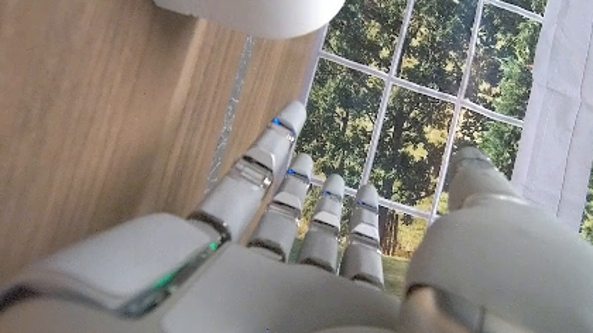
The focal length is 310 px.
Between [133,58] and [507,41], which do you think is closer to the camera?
[133,58]

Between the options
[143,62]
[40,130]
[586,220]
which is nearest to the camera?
[40,130]

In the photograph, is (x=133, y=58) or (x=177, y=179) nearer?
(x=133, y=58)

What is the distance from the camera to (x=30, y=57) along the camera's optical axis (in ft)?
0.40

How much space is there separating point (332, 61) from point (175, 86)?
0.40 metres

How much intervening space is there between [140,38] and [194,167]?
10.0 centimetres

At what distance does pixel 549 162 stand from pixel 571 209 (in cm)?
8.7

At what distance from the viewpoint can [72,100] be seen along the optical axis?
14.2 centimetres

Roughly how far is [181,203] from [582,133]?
67.4cm

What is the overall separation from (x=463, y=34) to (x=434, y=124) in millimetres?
166

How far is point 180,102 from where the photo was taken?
0.700 ft

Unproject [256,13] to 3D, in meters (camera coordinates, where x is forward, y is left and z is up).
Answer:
(0.158, 0.017, 0.066)

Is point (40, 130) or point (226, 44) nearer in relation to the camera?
point (40, 130)

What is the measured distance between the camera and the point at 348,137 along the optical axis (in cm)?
53.9

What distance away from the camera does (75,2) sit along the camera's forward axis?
0.13 metres

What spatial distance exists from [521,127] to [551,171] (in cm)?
9.2

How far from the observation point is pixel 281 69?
414 mm

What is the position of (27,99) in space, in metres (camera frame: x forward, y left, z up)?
(0.125, 0.090, 0.020)

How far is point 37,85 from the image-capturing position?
0.13 meters

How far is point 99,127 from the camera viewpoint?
0.519ft

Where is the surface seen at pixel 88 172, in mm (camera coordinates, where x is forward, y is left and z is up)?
(158, 92, -4)

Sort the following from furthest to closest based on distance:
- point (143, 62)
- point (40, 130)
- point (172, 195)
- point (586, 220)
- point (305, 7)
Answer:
point (586, 220)
point (172, 195)
point (143, 62)
point (305, 7)
point (40, 130)

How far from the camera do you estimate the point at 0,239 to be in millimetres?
127
